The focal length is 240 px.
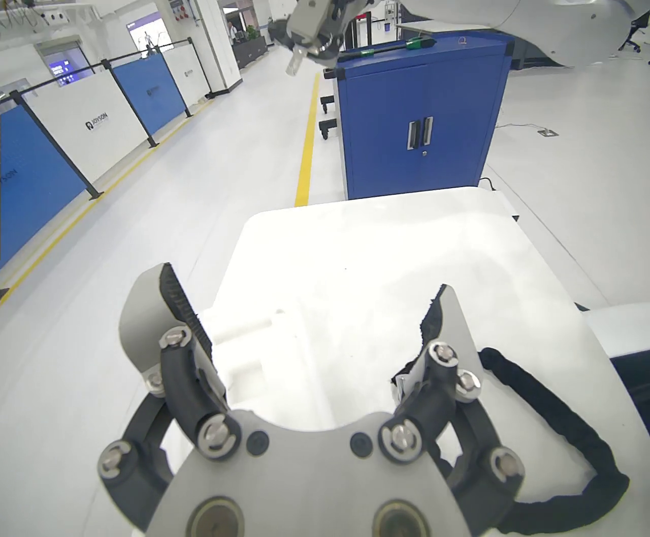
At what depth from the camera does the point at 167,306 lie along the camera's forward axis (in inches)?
3.23

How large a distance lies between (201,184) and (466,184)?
2.22 m

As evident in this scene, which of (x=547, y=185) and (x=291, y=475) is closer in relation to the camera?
(x=291, y=475)

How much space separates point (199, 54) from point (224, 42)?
597 mm

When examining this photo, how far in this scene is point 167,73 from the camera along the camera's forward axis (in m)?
3.84

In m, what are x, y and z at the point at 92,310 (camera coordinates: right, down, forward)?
(-1.373, 0.234, 1.454)

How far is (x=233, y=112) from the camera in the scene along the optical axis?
3.95 m

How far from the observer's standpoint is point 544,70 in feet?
9.69

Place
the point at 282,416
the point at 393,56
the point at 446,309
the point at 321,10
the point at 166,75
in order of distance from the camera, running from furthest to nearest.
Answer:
the point at 166,75 → the point at 393,56 → the point at 282,416 → the point at 321,10 → the point at 446,309

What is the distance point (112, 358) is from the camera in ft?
3.90

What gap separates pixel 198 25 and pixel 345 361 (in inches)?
254.74

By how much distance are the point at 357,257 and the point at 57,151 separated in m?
3.47

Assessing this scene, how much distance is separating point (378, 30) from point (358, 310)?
20.766 ft

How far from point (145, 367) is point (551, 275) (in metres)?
0.54

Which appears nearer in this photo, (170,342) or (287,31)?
(170,342)

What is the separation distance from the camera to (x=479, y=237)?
458 mm

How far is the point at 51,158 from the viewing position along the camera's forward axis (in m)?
2.23

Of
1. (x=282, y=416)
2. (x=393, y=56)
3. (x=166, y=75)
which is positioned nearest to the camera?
(x=282, y=416)

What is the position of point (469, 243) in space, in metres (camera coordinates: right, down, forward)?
(0.301, -0.055, 0.452)

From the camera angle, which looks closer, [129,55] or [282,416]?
[282,416]

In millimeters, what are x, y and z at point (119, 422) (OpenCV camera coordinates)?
(-810, 633, 967)

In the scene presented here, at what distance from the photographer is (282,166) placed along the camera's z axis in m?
2.25

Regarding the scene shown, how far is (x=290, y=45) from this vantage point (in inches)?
7.26
